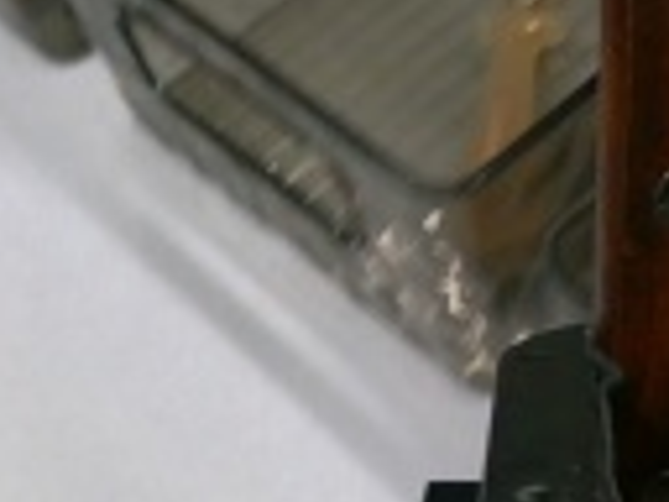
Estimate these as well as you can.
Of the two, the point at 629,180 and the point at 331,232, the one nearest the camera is the point at 629,180.
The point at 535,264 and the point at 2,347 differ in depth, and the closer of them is the point at 535,264.
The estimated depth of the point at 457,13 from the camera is 347 mm.
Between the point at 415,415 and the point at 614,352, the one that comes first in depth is the point at 614,352.
